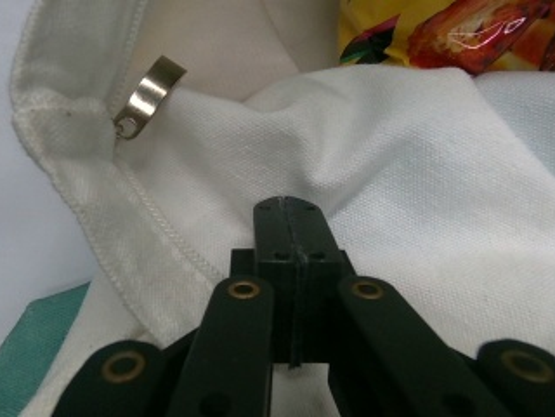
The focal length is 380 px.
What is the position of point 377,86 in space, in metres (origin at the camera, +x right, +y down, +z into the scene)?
(0.030, -0.037, 0.116)

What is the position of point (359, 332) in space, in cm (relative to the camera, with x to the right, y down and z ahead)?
(1.3, 2.0, 6.3)

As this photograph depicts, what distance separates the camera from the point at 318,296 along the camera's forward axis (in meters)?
0.079

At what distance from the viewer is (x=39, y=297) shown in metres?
0.116

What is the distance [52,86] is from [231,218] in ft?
0.192

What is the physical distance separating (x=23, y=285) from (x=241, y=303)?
9.3 centimetres

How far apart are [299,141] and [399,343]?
0.201 ft

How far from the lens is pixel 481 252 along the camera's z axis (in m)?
0.104

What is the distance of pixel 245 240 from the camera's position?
108mm

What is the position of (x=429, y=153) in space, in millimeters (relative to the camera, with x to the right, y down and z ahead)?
(40, -14, 102)

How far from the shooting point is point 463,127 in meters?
0.103

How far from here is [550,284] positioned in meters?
0.103

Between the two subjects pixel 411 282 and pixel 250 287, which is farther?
pixel 411 282

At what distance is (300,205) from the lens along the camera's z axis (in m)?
0.103

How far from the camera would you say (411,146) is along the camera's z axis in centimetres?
10.3

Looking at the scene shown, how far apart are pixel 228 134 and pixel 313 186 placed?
2.8 centimetres

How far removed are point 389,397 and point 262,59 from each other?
13.4cm

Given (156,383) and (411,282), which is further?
(411,282)

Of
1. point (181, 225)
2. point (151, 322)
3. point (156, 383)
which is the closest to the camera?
point (156, 383)

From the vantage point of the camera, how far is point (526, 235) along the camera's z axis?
10.5 centimetres

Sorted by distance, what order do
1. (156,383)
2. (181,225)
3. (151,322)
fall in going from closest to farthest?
(156,383) → (151,322) → (181,225)

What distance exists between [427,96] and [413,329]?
0.238 ft

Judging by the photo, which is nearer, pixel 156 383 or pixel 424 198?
pixel 156 383
